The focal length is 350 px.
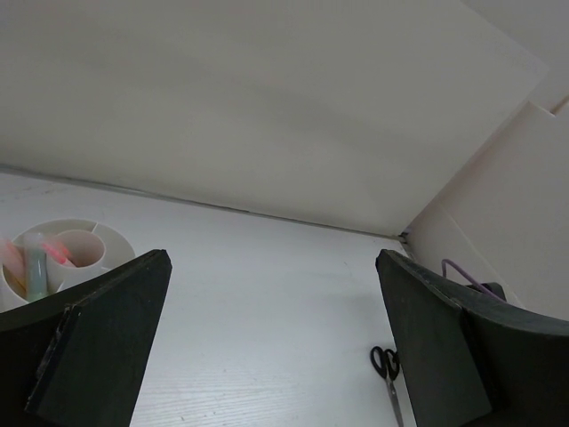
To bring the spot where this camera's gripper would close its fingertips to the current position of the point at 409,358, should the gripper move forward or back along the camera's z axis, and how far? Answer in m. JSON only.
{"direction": "back", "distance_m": 0.035}

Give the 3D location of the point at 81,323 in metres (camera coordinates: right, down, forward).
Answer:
(-0.052, 0.026, 0.087)

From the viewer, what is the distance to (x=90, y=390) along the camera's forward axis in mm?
90

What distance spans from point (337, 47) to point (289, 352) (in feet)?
1.762

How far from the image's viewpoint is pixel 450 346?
0.086 m

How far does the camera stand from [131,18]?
1.646ft

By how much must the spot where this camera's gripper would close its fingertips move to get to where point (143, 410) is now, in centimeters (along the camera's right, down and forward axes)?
(-17.6, 22.7, 28.6)

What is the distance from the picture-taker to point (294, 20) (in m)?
0.557

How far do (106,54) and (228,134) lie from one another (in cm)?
23.9

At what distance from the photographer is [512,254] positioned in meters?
0.836

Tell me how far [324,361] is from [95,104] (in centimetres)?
59.0

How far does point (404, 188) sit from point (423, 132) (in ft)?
0.561

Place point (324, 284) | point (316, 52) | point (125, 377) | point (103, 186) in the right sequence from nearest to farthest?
point (125, 377)
point (316, 52)
point (103, 186)
point (324, 284)

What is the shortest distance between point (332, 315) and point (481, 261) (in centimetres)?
46.6

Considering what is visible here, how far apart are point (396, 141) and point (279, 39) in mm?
368

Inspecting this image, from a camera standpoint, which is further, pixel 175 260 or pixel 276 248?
pixel 276 248

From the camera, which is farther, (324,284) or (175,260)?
(324,284)

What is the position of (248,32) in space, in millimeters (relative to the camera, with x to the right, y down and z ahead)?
(-62, -298, 555)

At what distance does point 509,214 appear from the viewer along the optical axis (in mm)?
850

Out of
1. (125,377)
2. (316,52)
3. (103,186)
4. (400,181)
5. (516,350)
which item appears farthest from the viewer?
(400,181)

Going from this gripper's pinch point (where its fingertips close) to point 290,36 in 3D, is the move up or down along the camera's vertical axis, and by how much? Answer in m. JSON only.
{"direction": "up", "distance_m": 0.319}

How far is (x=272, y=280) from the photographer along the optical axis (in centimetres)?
69.9

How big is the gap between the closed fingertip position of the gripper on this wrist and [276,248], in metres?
0.627

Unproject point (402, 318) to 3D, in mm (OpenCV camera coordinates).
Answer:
(40, 35, 121)

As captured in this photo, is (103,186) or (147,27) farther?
(103,186)

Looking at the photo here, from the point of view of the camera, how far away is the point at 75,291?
98 millimetres

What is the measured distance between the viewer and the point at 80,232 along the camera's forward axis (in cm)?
43.8
